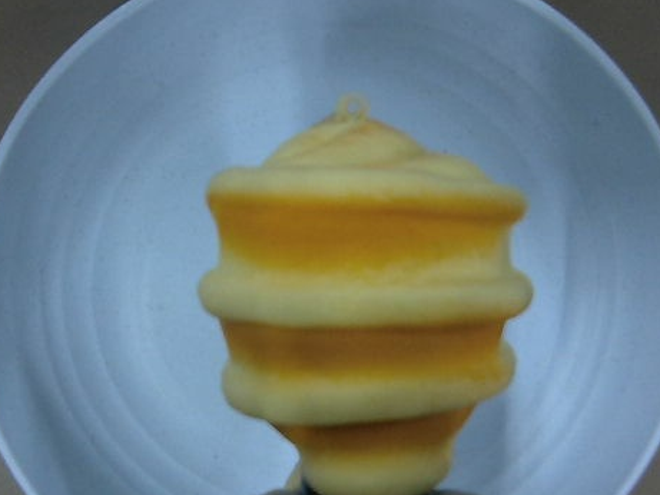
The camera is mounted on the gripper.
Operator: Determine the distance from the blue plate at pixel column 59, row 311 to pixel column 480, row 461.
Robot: 0.140 meters.
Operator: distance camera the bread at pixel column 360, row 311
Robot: 0.112 meters.
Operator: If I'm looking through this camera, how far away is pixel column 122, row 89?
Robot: 0.179 meters.
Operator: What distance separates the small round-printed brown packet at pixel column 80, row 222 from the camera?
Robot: Not in frame.
